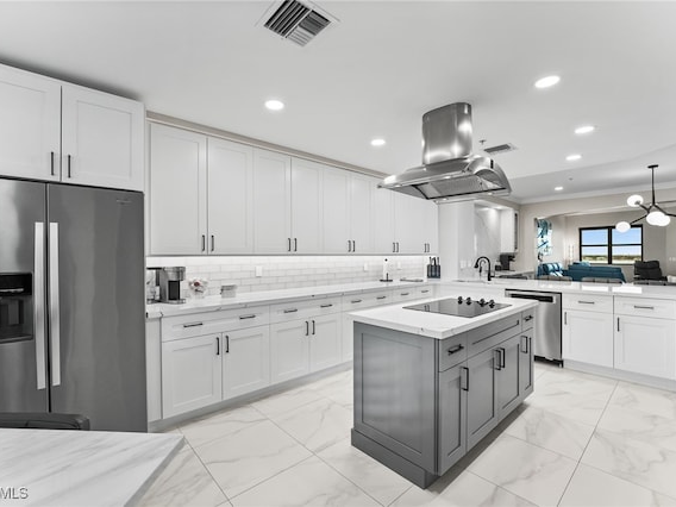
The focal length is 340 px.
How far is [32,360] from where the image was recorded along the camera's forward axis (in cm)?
185

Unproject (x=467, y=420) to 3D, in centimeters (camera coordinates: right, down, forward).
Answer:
(79, 103, 211)

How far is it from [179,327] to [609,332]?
4.29 meters

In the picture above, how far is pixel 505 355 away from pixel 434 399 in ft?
3.12

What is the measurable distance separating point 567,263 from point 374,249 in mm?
8135

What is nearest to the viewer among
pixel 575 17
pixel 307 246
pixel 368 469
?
pixel 575 17

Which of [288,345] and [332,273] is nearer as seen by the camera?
[288,345]

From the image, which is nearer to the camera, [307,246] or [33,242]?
[33,242]

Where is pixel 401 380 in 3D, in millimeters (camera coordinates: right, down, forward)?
(386, 775, 2069)

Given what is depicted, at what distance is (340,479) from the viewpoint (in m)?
2.01

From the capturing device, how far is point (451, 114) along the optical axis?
264cm

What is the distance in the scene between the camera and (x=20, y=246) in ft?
5.96

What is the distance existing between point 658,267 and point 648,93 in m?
7.83

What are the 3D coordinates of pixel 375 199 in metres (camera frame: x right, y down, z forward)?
(0.52, -0.77, 4.78)

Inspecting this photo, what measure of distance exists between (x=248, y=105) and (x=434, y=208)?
387cm

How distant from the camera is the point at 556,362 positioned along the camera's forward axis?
4.10 meters

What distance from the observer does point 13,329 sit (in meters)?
1.83

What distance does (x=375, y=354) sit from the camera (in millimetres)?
2218

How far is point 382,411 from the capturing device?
2184 mm

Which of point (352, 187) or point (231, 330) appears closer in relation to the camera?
point (231, 330)

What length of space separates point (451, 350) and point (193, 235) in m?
2.32

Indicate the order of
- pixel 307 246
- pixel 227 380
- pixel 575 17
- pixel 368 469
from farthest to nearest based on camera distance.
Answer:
pixel 307 246 → pixel 227 380 → pixel 368 469 → pixel 575 17

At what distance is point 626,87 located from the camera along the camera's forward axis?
8.12 ft
